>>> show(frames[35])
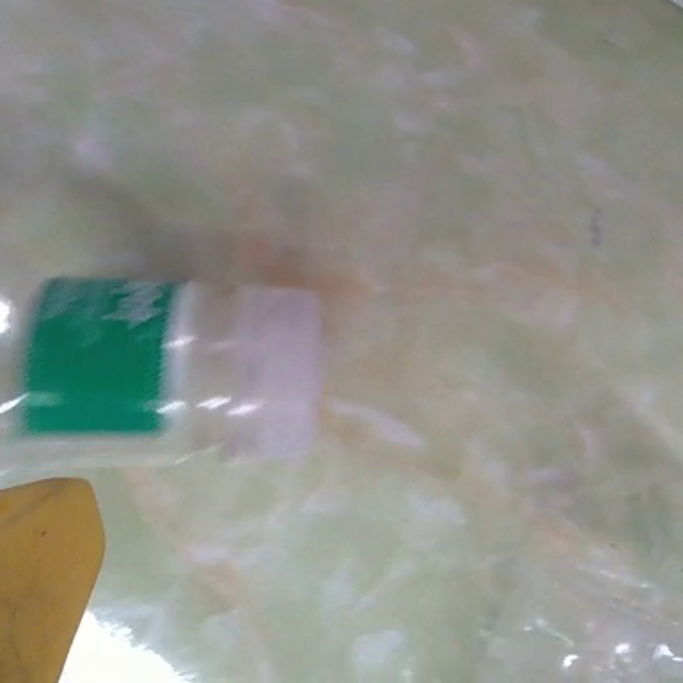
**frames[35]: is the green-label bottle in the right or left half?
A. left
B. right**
A

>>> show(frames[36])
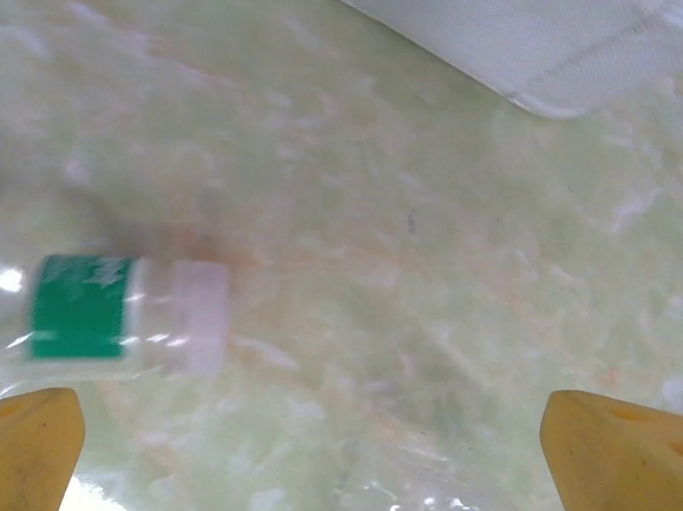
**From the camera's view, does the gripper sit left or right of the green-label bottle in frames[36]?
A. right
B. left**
A

